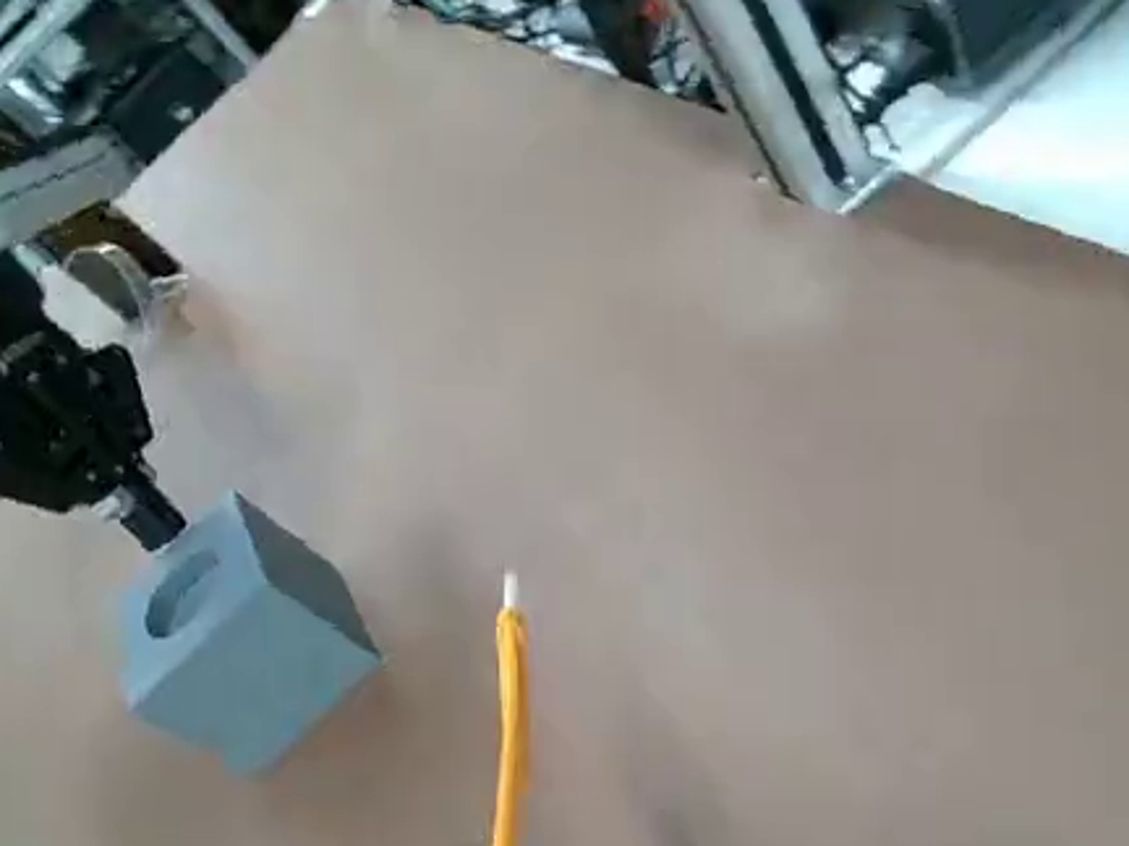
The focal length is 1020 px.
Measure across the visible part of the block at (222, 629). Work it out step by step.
True size: about 11.8 cm
Opposite edges: (152, 557), (314, 724)
Apparent size = sqrt((314 - 152)^2 + (724 - 557)^2) = 233 px
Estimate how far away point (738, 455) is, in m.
0.447
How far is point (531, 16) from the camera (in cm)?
90.2
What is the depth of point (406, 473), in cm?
58.9
